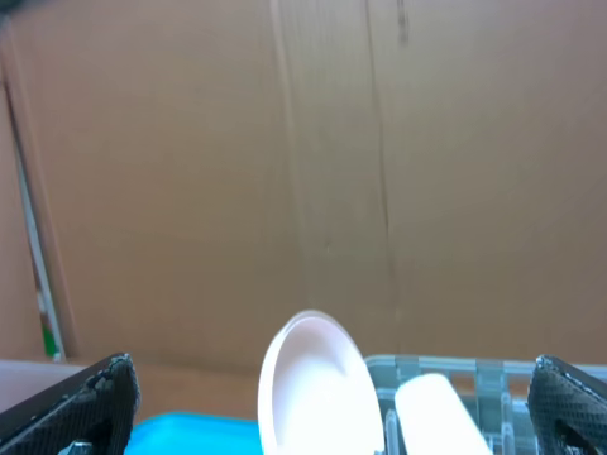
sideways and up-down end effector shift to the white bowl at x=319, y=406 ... Left by 13 mm; down by 246 mm
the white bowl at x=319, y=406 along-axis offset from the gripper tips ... 210 mm
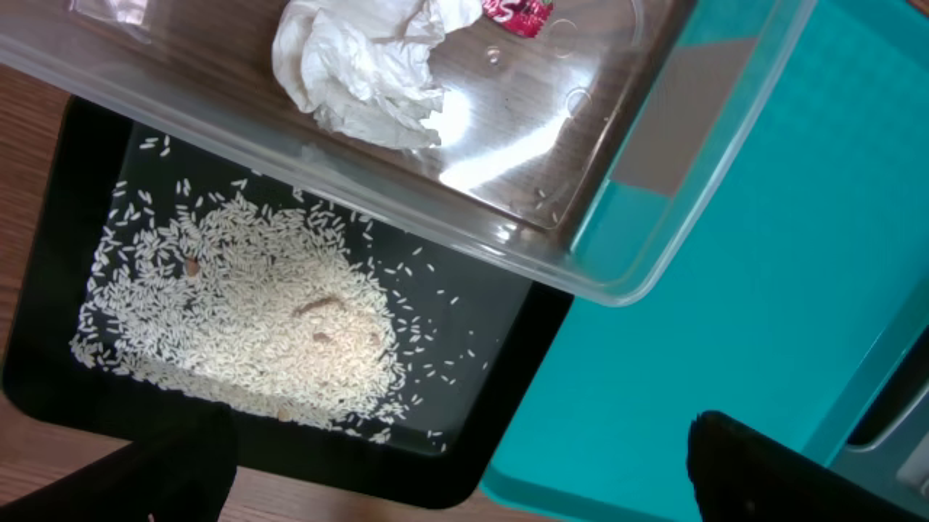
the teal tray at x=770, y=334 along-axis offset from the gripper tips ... 230 mm
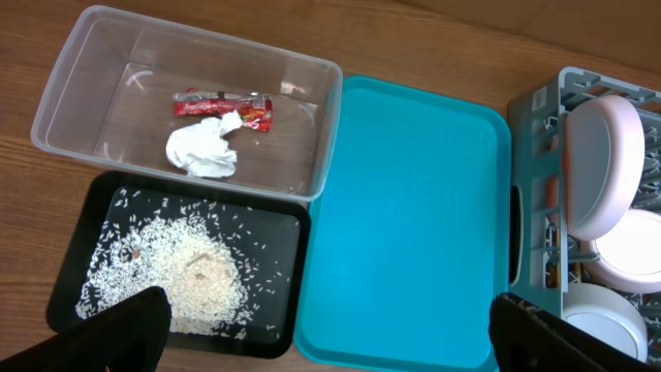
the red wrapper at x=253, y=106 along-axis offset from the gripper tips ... 399 mm
